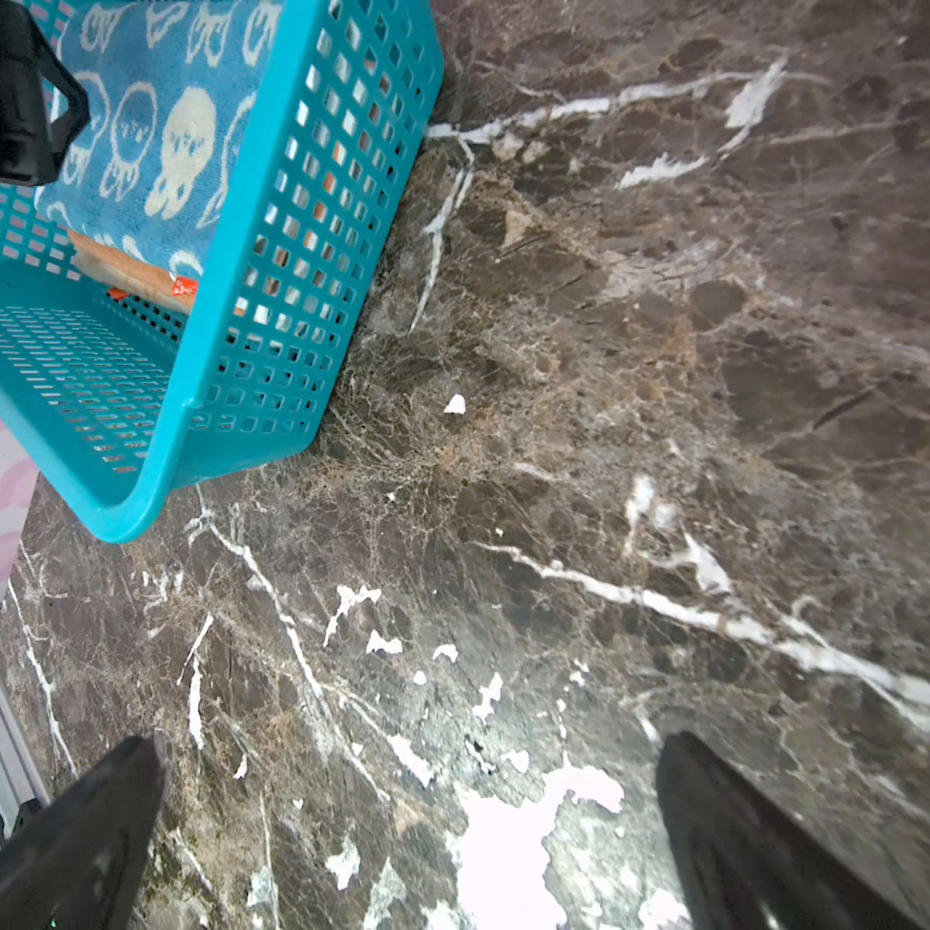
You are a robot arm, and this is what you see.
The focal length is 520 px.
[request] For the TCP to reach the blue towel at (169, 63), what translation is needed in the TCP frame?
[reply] left 0.129 m, up 0.145 m and forward 0.294 m
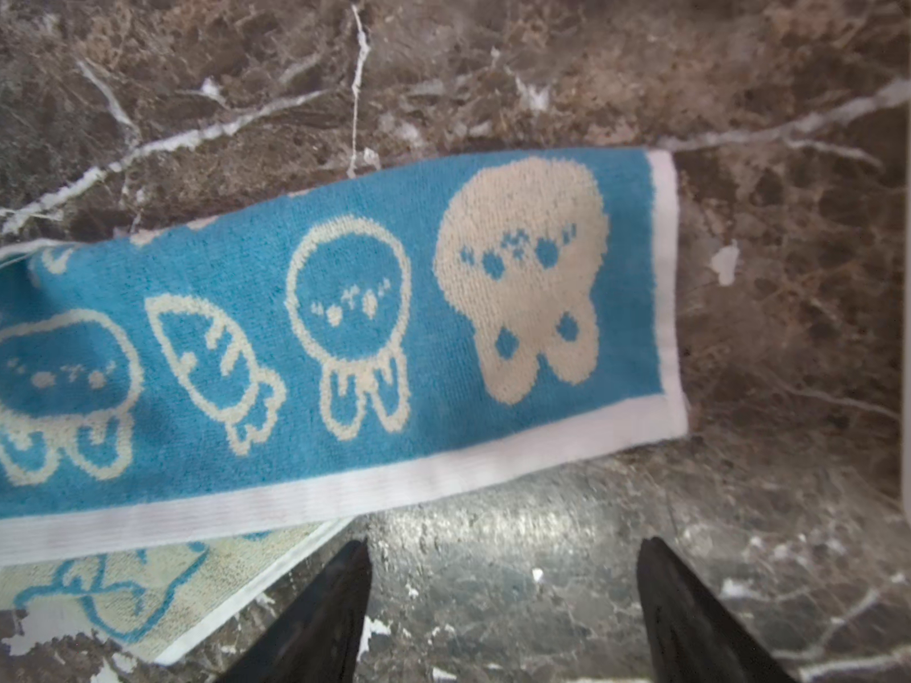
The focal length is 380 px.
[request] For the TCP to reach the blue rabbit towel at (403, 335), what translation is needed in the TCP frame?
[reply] left 0.030 m, up 0.034 m and forward 0.050 m
